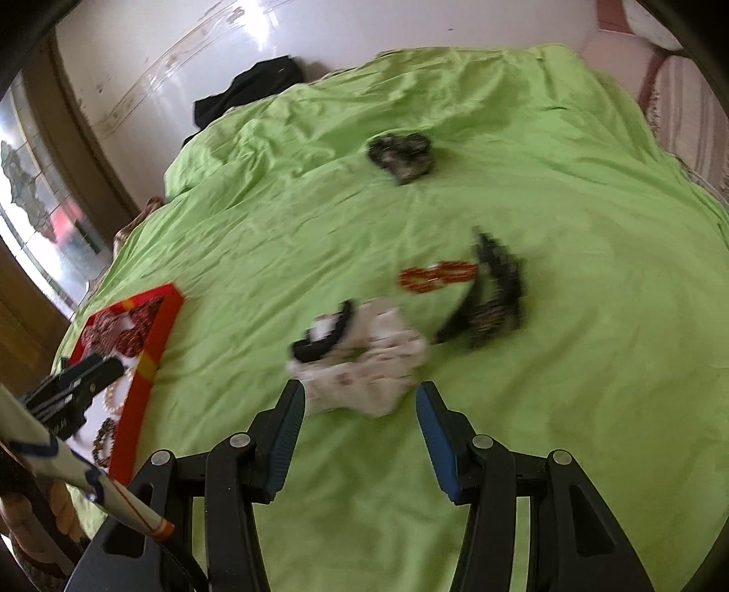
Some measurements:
What's the camera depth reading for the surface at [481, 124]?
(a) 347 mm
(b) 172 mm
(c) 42 mm
(d) 86 mm
(a) 347 mm
The surface at [336, 159] — depth?
(a) 107 mm
(b) 172 mm
(c) 278 mm
(d) 447 mm
(d) 447 mm
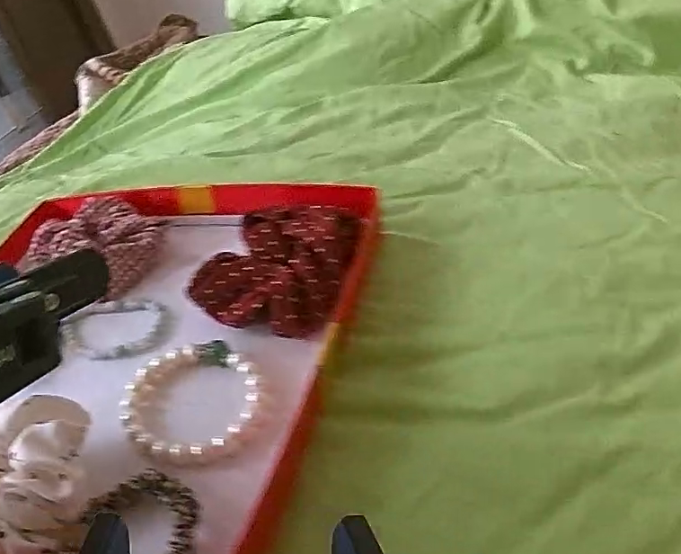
What's the camera depth reading for the surface at [4, 339]?
(a) 105 mm
(b) 27 mm
(c) 206 mm
(d) 53 mm
(a) 105 mm
The surface at [322, 95] — depth?
(a) 223 mm
(b) 149 mm
(c) 334 mm
(d) 500 mm
(d) 500 mm
